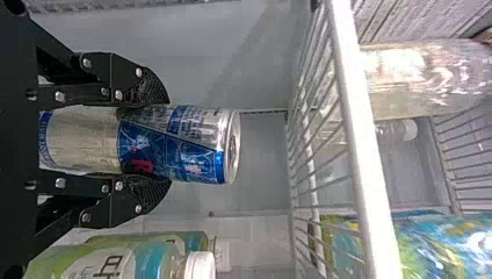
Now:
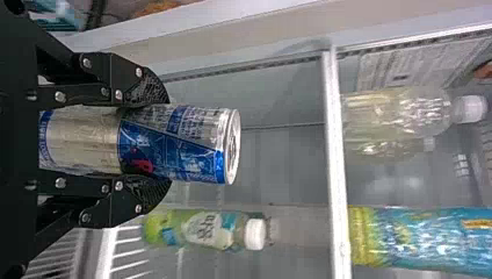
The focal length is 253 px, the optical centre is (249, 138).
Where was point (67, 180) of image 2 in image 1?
on the gripper
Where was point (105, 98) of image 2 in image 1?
on the gripper
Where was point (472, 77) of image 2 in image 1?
hidden
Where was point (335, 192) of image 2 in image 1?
[372, 204]
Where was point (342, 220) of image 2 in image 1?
[391, 260]
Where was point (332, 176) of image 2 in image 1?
[362, 173]
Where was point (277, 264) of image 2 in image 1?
out of view
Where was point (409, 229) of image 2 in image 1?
[459, 254]
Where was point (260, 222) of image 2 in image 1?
[209, 259]
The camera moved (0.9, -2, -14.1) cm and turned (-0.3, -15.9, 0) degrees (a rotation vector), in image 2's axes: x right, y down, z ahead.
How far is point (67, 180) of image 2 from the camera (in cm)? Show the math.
In image 1: it moves with the camera, so can't triangulate
Depth by eye ≈ 10.1 cm
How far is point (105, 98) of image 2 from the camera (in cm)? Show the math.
In image 1: it moves with the camera, so can't triangulate
Depth by eye ≈ 12.4 cm
